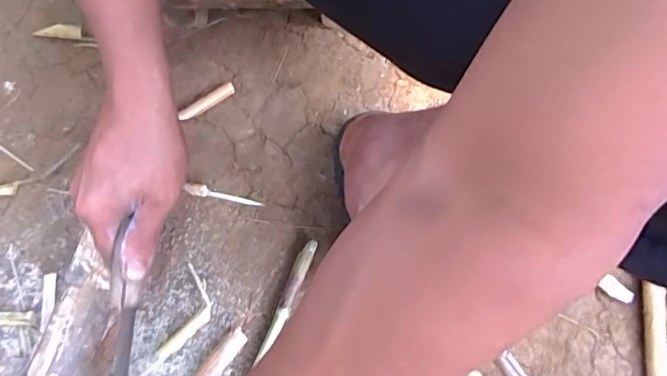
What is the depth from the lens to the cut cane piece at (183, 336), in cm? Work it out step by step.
Edge pixels: (156, 360), (211, 309)
Real size across the view ~ 7.0 cm
Size in the image = sqrt((211 - 156)**2 + (360 - 309)**2) = 75 px
Focal length ~ 520 px
Depth = focal length * real size / size in the image = 520 * 7.0 / 75 = 48.5 cm
